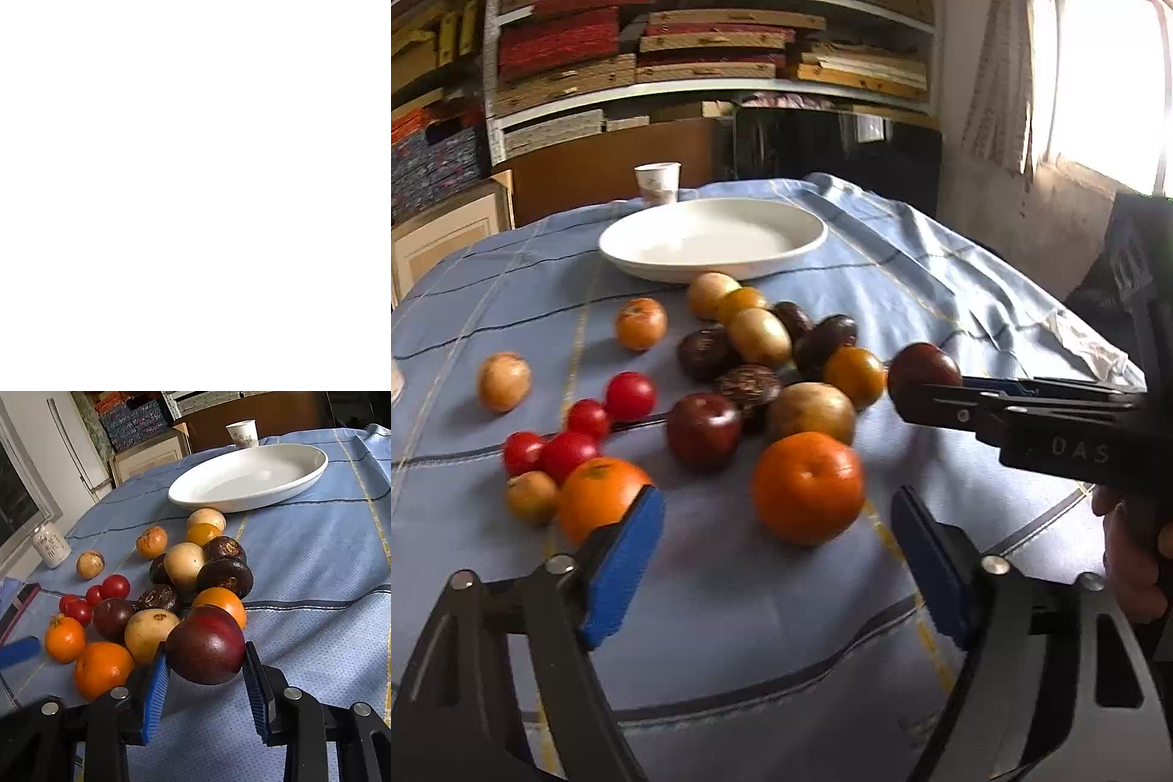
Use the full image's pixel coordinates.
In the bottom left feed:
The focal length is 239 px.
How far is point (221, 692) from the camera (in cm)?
13.2
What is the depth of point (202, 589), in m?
0.19
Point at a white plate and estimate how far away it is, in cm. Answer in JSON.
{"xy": [306, 479], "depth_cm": 24.1}
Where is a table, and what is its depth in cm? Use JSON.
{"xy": [341, 634], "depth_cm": 13.1}
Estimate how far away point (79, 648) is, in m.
0.20
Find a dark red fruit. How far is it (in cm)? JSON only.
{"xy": [204, 645], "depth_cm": 10.2}
